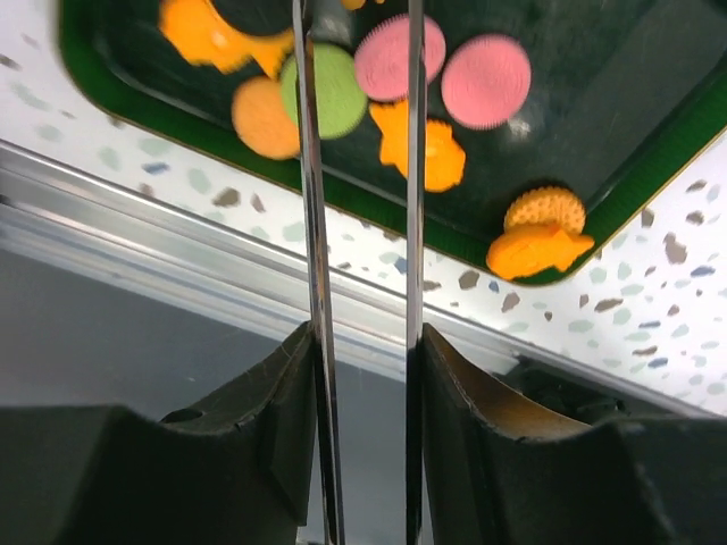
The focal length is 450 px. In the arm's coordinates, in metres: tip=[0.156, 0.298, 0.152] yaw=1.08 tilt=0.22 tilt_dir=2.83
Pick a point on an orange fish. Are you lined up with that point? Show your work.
Orange fish: pixel (531, 249)
Spot straight below the gripper: (380, 158)
Offset right in the picture ≈ 0.090 m
Offset up in the picture ≈ -0.043 m
Picture right, in the arm's axes = (cos(yaw), sin(yaw)) = (cos(1.08), sin(1.08)) = (0.471, 0.882)
Picture up, in the arm's axes = (-sin(yaw), cos(yaw)) = (-0.882, 0.471)
Move = offset right × picture right + offset up × picture up = 0.090 × (0.471, 0.882) + (-0.043) × (-0.882, 0.471) = (0.080, 0.059) m
New position = tip + move = (0.156, 0.298) + (0.080, 0.059) = (0.236, 0.357) m
Length of the move = √(0.080² + 0.059²) = 0.099 m
Lined up (within 0.02 m)? 0.099 ≥ 0.02, so no
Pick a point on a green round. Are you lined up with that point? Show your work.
Green round: pixel (342, 101)
Spot straight below the gripper: (380, 158)
Offset right in the picture ≈ -0.020 m
Offset up in the picture ≈ 0.037 m
Picture right, in the arm's axes = (cos(yaw), sin(yaw)) = (cos(1.08), sin(1.08)) = (0.471, 0.882)
Picture up, in the arm's axes = (-sin(yaw), cos(yaw)) = (-0.882, 0.471)
Move = offset right × picture right + offset up × picture up = -0.020 × (0.471, 0.882) + 0.037 × (-0.882, 0.471) = (-0.042, 0.000) m
New position = tip + move = (0.156, 0.298) + (-0.042, 0.000) = (0.114, 0.298) m
Length of the move = √((-0.042)² + 0.000²) = 0.042 m
Lined up (within 0.02 m)? 0.042 ≥ 0.02, so no
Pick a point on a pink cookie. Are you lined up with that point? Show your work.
Pink cookie: pixel (485, 80)
Spot straight below the gripper: (380, 158)
Offset right in the picture ≈ 0.052 m
Offset up in the picture ≈ 0.047 m
Picture right, in the arm's axes = (cos(yaw), sin(yaw)) = (cos(1.08), sin(1.08)) = (0.471, 0.882)
Picture up, in the arm's axes = (-sin(yaw), cos(yaw)) = (-0.882, 0.471)
Move = offset right × picture right + offset up × picture up = 0.052 × (0.471, 0.882) + 0.047 × (-0.882, 0.471) = (-0.017, 0.068) m
New position = tip + move = (0.156, 0.298) + (-0.017, 0.068) = (0.139, 0.366) m
Length of the move = √((-0.017)² + 0.068²) = 0.070 m
Lined up (within 0.02 m)? 0.070 ≥ 0.02, so no
